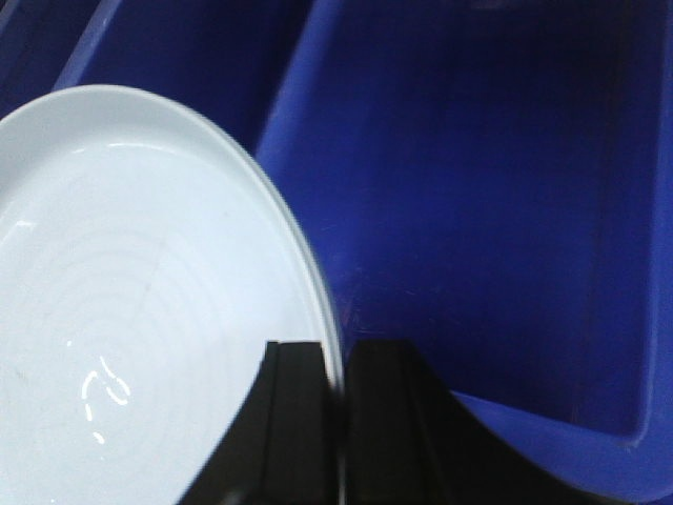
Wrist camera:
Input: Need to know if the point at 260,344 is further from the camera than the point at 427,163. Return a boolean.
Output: false
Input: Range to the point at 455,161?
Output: around 16.1 inches
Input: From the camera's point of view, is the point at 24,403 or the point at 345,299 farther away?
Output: the point at 345,299
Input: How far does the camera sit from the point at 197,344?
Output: around 5.5 inches
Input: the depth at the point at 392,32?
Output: around 18.9 inches
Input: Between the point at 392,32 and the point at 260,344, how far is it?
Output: around 16.4 inches
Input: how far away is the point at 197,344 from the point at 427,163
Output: around 12.2 inches
